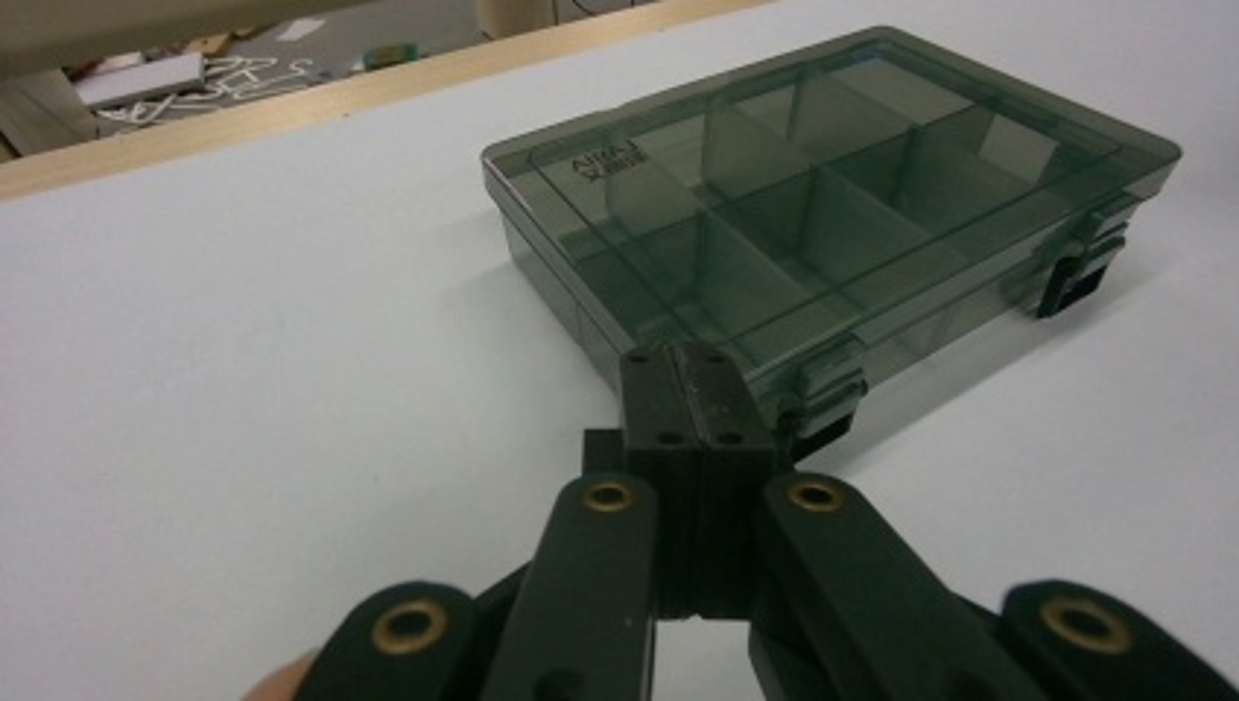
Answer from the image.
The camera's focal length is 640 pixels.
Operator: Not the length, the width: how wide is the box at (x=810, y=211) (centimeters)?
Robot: 20.9 cm
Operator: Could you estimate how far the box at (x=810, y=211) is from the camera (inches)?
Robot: 8.9 in
